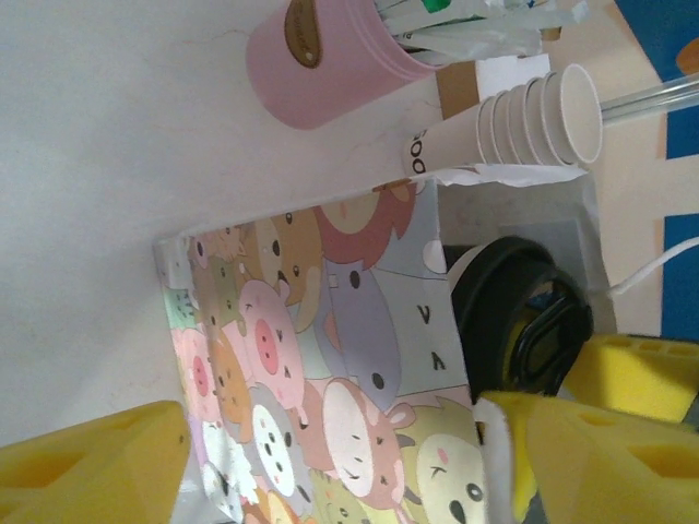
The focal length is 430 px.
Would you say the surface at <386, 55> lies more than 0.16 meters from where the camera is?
Yes

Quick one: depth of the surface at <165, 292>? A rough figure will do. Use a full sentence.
Looking through the camera, the surface at <165, 292> is about 0.32 meters away.

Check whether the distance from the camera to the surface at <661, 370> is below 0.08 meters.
No

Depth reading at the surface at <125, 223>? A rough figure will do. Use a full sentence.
The surface at <125, 223> sits 0.31 meters from the camera.

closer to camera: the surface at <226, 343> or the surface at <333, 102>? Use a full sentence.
The nearer to the camera, of the surface at <226, 343> and the surface at <333, 102>, is the surface at <226, 343>.

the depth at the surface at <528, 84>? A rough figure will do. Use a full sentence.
The camera sees the surface at <528, 84> at a depth of 0.39 meters.

